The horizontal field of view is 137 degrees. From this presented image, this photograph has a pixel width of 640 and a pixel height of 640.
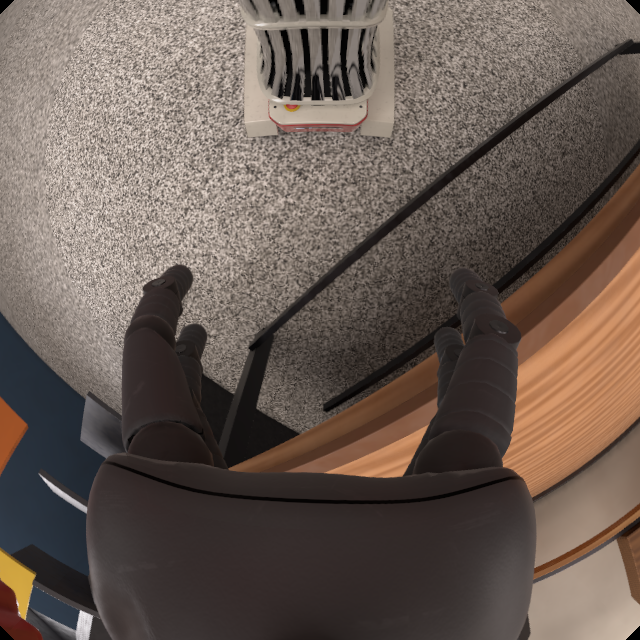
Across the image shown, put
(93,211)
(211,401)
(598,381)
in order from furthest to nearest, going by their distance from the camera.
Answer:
(211,401) > (93,211) > (598,381)

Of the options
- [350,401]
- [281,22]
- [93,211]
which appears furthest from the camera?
[350,401]

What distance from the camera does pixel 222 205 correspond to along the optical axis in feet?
3.10

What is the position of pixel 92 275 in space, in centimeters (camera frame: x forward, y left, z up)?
(109.4, 126.9, 24.8)

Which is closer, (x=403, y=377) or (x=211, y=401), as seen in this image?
(x=403, y=377)

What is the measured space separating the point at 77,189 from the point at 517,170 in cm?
207.3

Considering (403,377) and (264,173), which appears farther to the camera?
(264,173)

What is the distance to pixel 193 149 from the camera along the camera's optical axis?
0.81m

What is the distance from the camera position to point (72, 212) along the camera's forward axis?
0.89 meters

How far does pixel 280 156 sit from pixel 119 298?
3.669ft

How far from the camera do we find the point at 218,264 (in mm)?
1081

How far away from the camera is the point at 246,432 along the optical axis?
797 millimetres

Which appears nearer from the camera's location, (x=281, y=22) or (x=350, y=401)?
(x=281, y=22)

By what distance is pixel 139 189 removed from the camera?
2.886ft

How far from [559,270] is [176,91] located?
1.27m

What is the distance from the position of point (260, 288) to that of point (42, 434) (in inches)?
92.01

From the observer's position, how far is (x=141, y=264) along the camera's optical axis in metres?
1.07

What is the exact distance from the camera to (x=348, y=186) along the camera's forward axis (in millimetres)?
906

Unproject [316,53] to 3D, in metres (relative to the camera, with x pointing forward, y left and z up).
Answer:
(0.371, 0.008, 0.575)

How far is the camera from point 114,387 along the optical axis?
5.226ft

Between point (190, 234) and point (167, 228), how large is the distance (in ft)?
0.39

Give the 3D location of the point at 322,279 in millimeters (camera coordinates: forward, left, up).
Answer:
(949, -9, 145)

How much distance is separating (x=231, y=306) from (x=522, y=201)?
1433 millimetres
